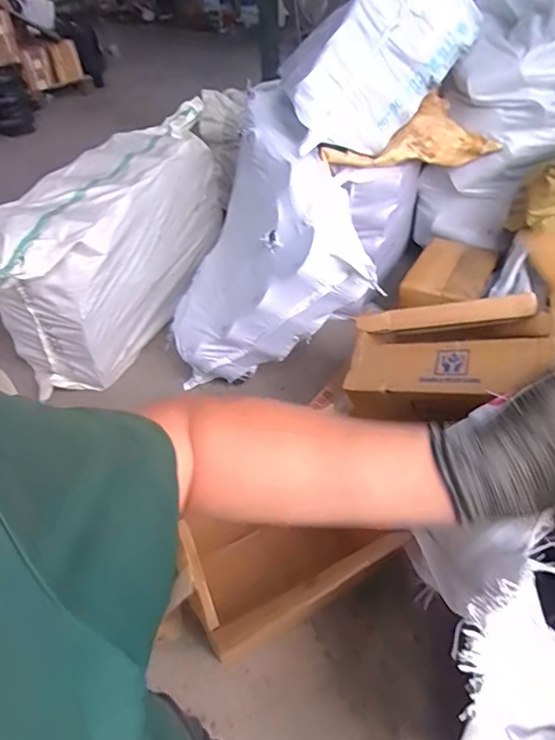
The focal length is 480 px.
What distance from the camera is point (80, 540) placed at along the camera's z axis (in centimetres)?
20.7

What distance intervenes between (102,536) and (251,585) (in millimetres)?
750

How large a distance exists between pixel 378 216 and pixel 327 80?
1.169 feet

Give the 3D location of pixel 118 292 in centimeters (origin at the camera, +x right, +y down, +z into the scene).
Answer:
(-40.3, -20.1, 120.3)

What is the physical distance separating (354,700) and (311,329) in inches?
26.90

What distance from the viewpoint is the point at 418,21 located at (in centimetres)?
105.3

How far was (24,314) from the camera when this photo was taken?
116.8 cm

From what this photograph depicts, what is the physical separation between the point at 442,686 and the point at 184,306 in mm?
979

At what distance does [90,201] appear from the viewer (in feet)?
3.70

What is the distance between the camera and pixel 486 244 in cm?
142.2

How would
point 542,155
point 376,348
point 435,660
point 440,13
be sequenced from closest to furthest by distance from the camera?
1. point 435,660
2. point 376,348
3. point 440,13
4. point 542,155

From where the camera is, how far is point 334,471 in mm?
366

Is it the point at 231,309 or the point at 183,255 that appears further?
the point at 183,255

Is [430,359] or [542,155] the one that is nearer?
[430,359]

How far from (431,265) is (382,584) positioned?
855 mm

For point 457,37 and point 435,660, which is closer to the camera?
point 435,660

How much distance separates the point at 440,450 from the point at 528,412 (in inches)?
2.45

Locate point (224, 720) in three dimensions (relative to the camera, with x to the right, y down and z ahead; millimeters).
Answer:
(-81, 533, 769)

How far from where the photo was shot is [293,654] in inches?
32.47

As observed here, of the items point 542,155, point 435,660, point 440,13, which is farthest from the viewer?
point 542,155

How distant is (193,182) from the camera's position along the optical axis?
144.9cm

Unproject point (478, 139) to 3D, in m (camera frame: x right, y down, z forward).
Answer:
(0.542, -0.624, 1.232)

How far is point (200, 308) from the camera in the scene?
1190mm
